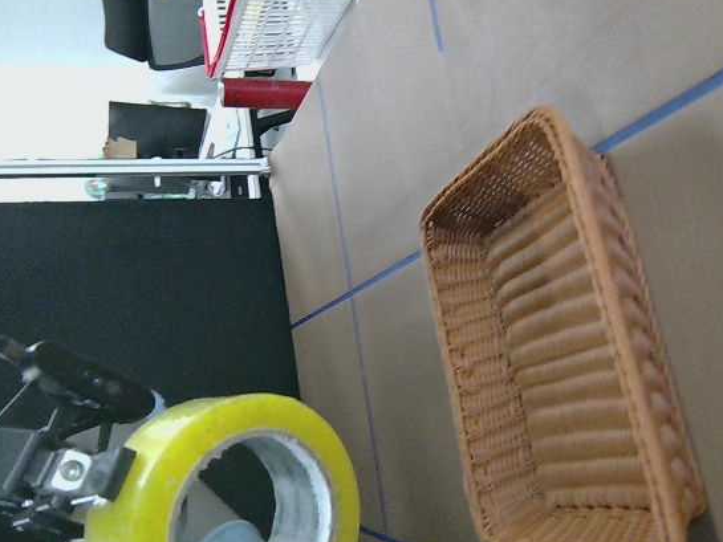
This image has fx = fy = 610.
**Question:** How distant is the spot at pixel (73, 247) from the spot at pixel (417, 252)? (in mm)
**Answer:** 844 mm

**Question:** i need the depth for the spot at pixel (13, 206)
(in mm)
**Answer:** 1290 mm

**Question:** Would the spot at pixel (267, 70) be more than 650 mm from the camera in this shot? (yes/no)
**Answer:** yes

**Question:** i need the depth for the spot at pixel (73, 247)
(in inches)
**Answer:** 52 in

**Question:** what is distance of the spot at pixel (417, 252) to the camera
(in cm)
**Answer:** 81 cm

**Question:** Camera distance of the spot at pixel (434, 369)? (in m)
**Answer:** 0.79 m

